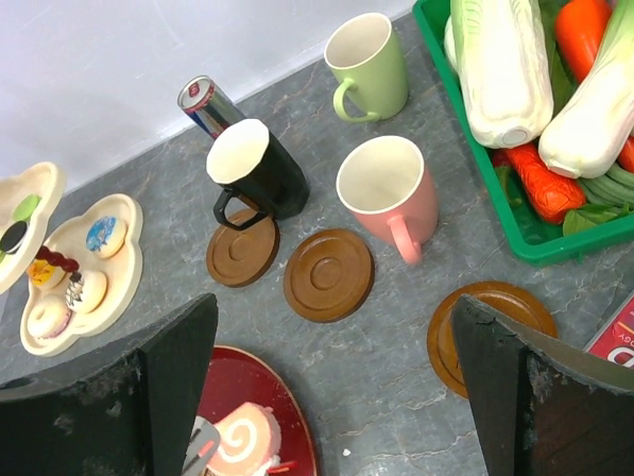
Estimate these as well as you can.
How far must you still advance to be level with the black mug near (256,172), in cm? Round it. 27 cm
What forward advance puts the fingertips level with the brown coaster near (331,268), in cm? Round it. 21 cm
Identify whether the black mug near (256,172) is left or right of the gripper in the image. left
